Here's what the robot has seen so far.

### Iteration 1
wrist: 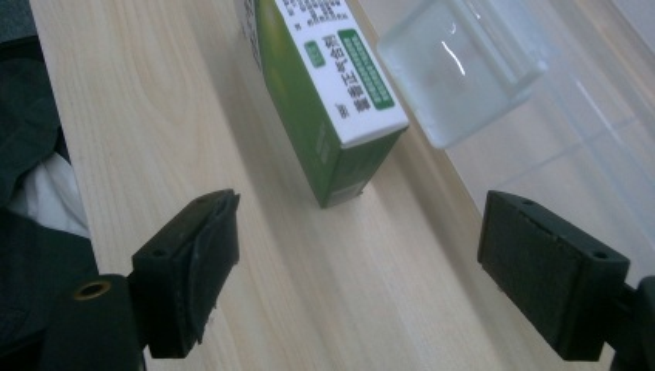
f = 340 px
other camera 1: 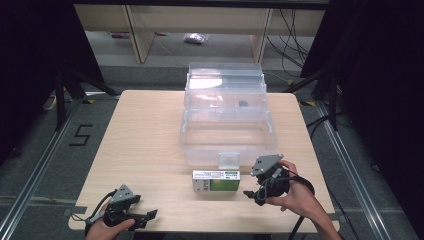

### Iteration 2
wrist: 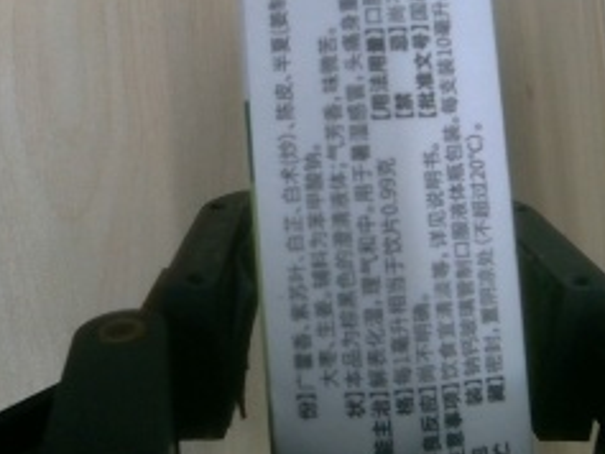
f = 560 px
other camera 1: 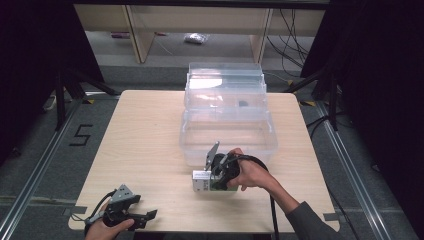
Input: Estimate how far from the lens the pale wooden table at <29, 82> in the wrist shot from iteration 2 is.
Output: 14.9 cm.
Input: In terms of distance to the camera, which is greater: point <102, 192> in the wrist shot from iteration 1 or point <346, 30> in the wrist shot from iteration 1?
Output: Point <102, 192> in the wrist shot from iteration 1.
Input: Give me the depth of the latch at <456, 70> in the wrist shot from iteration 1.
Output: 15.7 cm.
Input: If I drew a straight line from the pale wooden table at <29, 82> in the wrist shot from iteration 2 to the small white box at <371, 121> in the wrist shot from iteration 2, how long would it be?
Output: 12.6 cm.
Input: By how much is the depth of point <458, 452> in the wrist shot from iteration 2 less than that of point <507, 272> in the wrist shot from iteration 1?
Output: 2.7 cm.
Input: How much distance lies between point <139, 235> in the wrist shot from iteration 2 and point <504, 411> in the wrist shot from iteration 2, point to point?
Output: 11.6 cm.
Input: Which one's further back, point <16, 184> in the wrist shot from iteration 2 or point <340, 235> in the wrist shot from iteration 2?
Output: Point <16, 184> in the wrist shot from iteration 2.
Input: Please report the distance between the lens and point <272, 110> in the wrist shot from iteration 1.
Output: 21.6 cm.
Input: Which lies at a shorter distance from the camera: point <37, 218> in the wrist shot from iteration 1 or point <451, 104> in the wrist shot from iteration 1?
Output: Point <451, 104> in the wrist shot from iteration 1.
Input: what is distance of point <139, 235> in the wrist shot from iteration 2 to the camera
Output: 15.2 cm.
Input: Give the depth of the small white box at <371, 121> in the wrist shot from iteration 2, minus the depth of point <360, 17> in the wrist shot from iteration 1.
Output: -19.1 cm.
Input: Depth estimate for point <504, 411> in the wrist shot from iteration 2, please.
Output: 5.6 cm.
